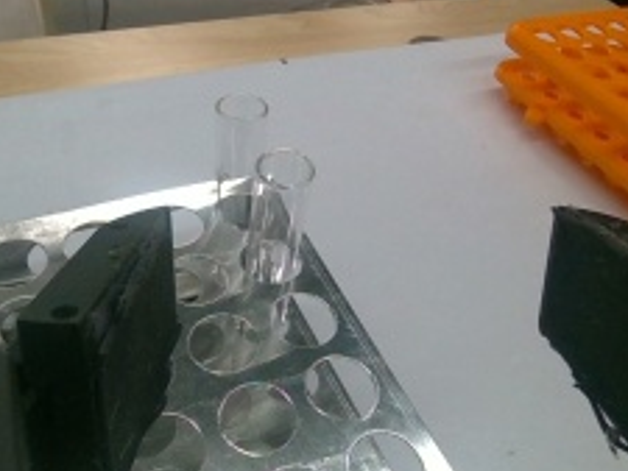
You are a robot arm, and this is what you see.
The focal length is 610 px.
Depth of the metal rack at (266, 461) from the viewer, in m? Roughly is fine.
Close to 0.14 m.
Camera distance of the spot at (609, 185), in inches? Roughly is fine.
Around 14 in.
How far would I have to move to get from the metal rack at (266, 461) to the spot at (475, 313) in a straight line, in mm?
Roughly 164 mm in a straight line.
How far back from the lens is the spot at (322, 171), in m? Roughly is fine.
Around 0.34 m.
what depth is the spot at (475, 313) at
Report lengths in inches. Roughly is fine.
11 in, roughly.
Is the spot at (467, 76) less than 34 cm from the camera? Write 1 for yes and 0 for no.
0
